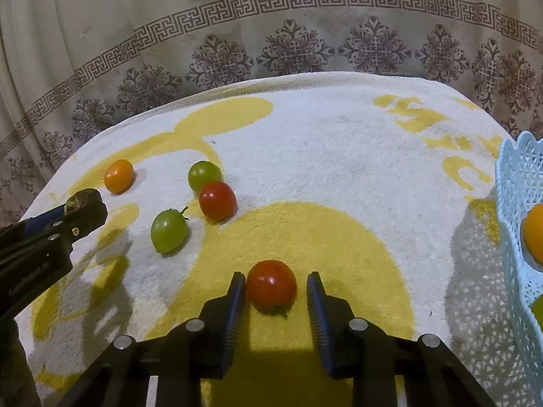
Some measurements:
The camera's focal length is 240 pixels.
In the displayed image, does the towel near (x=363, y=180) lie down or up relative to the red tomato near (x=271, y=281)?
up

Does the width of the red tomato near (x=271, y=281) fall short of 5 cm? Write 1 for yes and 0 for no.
1

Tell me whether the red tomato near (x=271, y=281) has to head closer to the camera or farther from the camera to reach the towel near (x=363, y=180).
farther

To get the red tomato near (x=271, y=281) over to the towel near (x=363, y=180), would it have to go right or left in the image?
right

